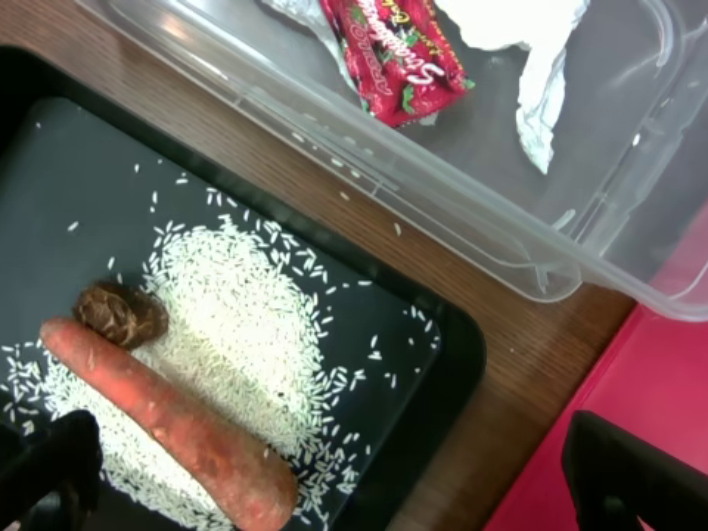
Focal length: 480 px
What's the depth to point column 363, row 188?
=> Roughly 252 mm
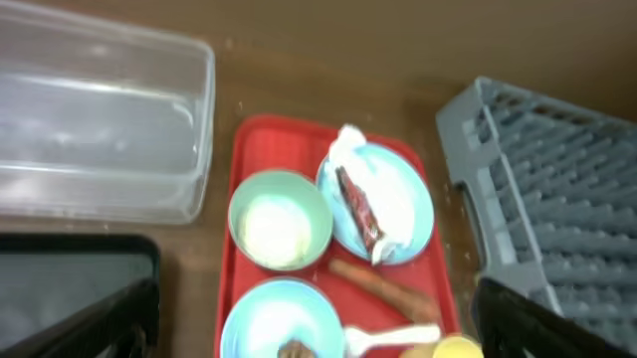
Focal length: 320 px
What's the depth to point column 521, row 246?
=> Roughly 428 mm
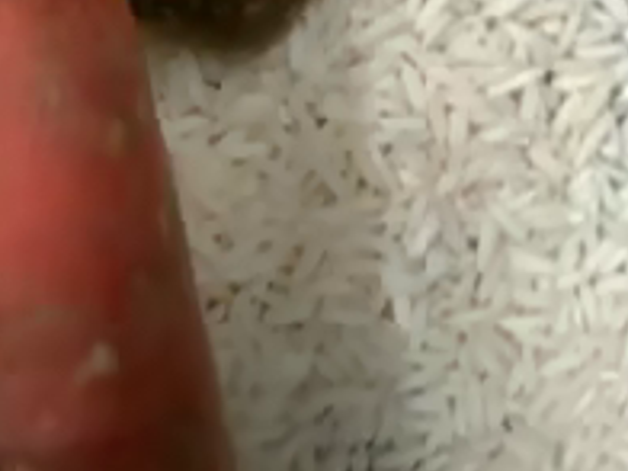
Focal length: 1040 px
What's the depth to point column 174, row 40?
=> Roughly 112 mm
